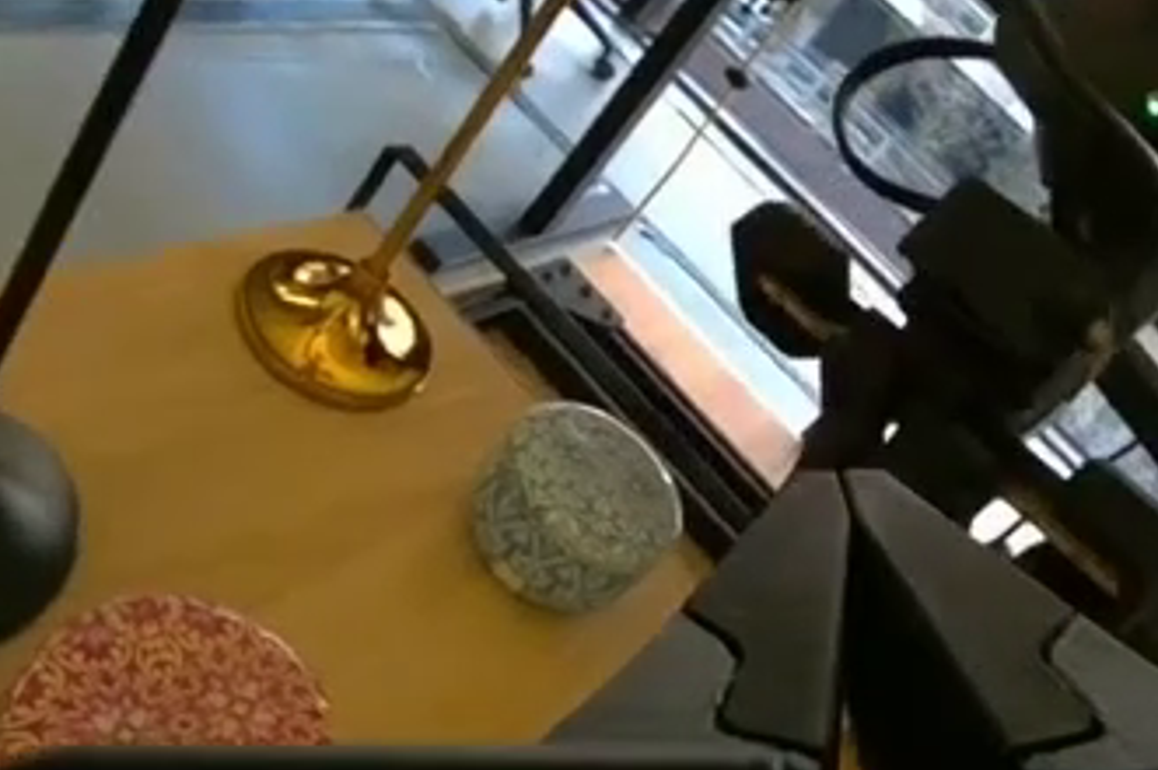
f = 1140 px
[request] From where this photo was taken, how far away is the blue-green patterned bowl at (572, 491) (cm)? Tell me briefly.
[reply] The blue-green patterned bowl at (572, 491) appears at a camera distance of 34 centimetres.
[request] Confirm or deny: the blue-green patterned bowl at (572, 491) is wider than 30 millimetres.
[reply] yep
